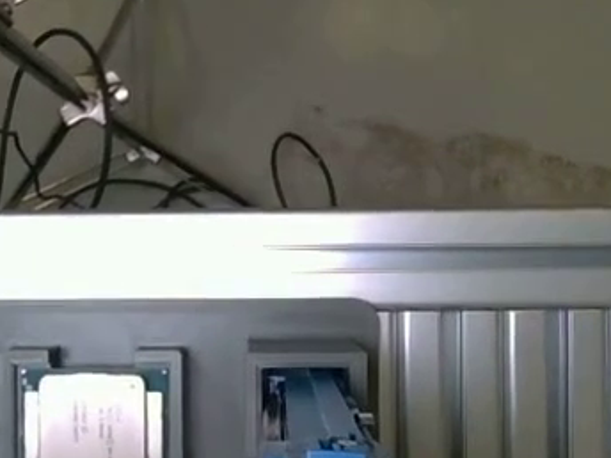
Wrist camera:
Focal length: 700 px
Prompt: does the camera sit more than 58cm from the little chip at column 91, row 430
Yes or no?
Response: No

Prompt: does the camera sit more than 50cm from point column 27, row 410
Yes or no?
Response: No

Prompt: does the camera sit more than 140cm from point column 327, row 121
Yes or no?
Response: No

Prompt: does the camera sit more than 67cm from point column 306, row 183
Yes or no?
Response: Yes

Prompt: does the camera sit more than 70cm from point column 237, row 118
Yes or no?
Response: Yes

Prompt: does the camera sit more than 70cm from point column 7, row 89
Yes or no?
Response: Yes

